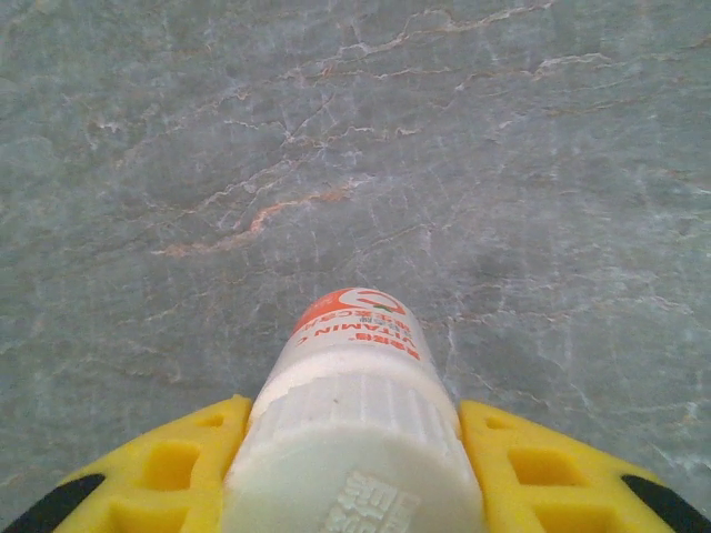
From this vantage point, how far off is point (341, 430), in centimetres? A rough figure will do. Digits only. 6
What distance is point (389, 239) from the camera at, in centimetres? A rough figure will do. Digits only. 29
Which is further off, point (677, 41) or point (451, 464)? point (677, 41)
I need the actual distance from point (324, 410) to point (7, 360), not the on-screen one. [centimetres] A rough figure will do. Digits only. 47
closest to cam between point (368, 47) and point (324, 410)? point (324, 410)
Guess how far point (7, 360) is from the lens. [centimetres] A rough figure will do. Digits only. 40
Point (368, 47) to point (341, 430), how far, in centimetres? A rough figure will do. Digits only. 29
